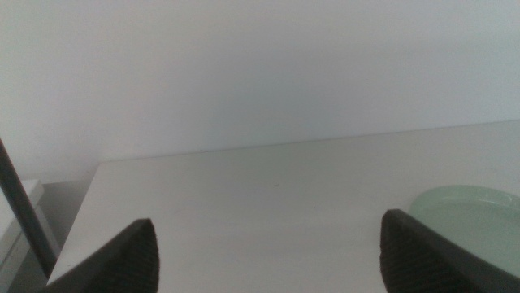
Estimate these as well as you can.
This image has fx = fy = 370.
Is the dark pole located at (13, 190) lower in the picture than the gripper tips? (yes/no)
no
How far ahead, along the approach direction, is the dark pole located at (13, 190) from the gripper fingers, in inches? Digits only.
9
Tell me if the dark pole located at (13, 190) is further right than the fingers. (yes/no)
no
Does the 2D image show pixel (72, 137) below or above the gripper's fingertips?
above
